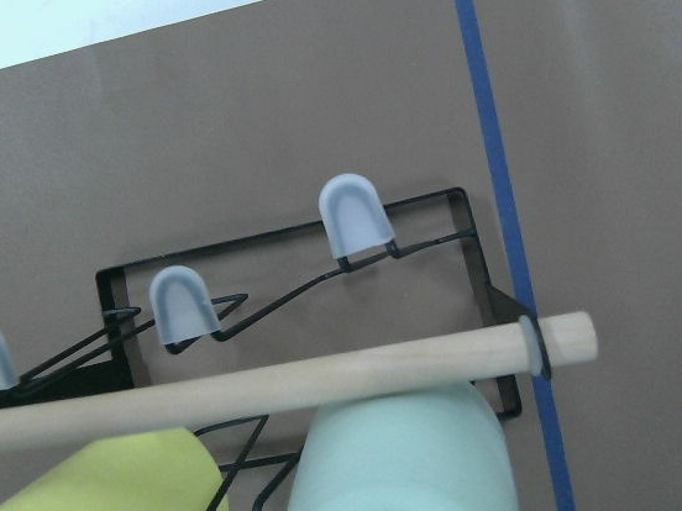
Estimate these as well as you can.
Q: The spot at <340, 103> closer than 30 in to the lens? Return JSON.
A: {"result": true}
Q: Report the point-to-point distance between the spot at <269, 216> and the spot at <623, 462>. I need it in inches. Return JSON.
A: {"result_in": 9.7}
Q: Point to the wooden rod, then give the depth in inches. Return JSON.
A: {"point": [272, 379], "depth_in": 6.6}
